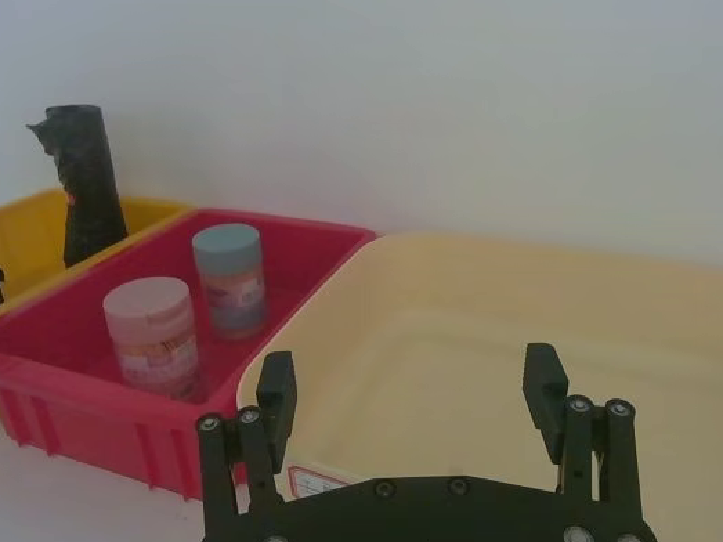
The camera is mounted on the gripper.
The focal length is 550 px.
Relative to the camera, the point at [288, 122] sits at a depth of 44.3 cm.
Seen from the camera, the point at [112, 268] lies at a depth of 41.1 cm.
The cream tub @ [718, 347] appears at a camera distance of 36.8 cm.
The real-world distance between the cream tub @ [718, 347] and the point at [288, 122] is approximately 36.2 cm.
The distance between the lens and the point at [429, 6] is 34.4 cm.
